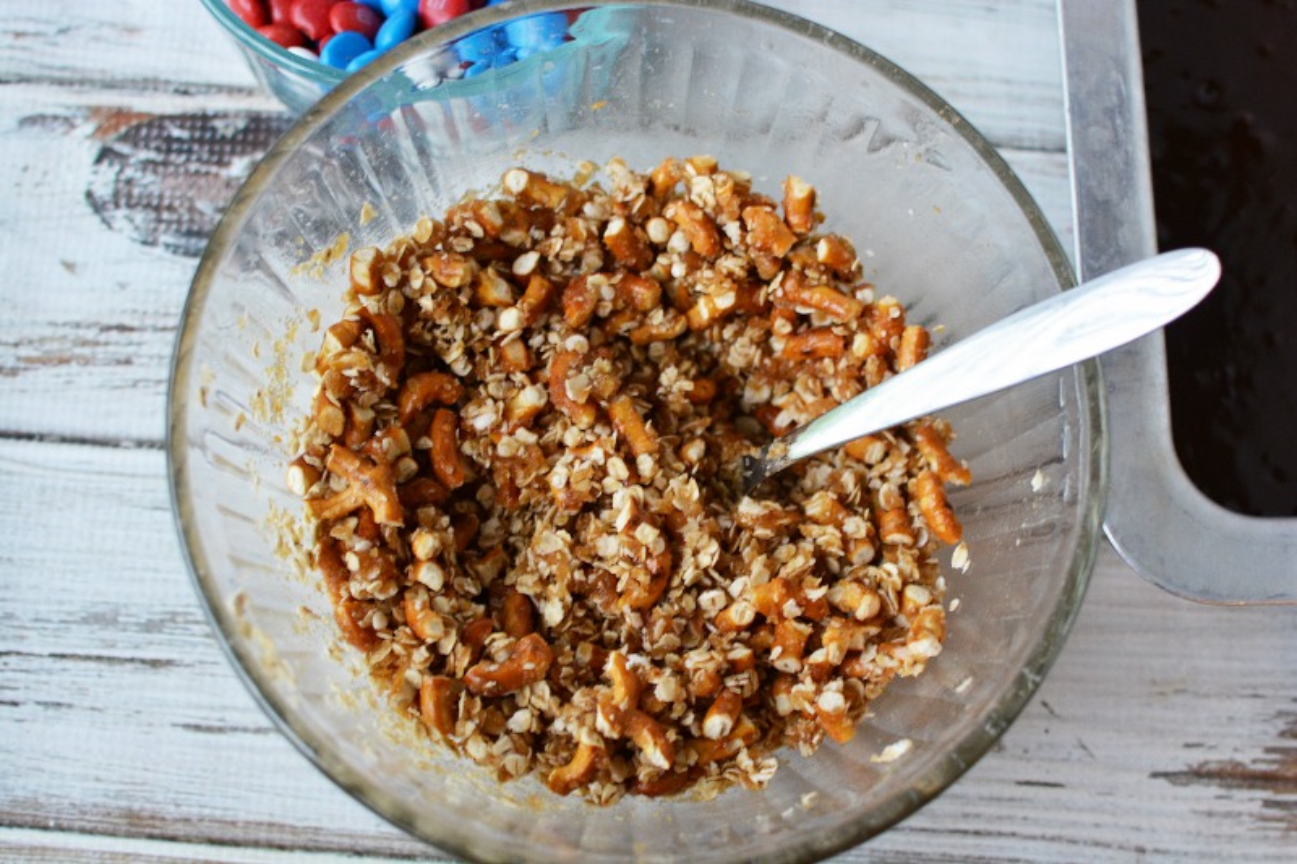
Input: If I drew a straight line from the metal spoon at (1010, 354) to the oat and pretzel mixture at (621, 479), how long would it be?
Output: 10.7 centimeters
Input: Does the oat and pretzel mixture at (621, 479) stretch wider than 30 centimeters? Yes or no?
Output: no
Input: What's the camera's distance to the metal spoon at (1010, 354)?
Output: 39.9 centimeters
